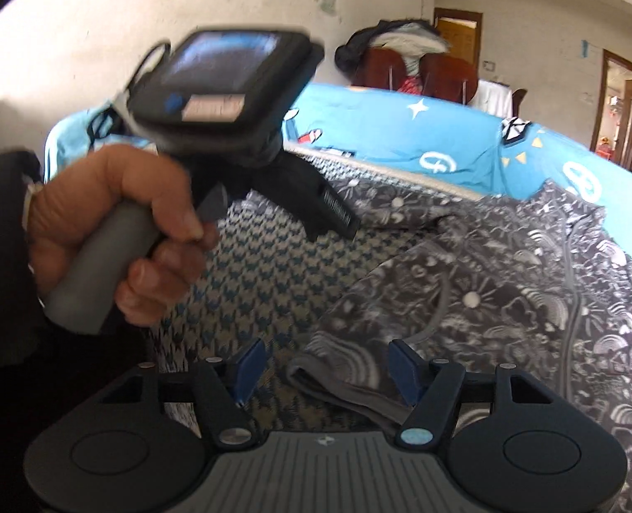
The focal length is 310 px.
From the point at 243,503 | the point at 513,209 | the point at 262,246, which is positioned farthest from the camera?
the point at 513,209

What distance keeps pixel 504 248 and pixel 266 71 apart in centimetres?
33.8

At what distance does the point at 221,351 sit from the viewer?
22.2cm

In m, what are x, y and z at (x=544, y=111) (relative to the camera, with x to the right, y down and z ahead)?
(2.835, -1.889, 2.776)

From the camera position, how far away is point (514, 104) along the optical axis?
5.438 feet

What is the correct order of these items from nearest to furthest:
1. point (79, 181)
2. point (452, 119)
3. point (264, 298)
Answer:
point (79, 181)
point (264, 298)
point (452, 119)

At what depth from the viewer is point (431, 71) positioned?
4.721ft

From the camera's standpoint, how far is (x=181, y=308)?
0.853 feet

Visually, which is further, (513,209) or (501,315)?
(513,209)

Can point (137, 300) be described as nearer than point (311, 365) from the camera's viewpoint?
Yes

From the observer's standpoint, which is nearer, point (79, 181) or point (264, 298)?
point (79, 181)

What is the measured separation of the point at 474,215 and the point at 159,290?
0.387m

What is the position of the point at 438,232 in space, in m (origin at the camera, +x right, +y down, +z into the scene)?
(0.162, -0.033, 0.388)

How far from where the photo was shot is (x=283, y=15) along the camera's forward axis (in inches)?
47.89

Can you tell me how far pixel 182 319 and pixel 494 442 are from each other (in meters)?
0.256

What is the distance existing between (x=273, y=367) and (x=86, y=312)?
0.461 feet

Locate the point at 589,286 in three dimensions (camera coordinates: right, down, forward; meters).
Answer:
(0.356, 0.033, 0.283)

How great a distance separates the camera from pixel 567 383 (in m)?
0.174

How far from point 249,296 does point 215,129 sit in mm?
181

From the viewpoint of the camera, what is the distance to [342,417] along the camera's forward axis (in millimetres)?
180

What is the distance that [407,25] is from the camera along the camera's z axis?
4.287 ft

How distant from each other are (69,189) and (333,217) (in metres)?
0.150

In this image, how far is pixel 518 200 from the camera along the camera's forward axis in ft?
1.368
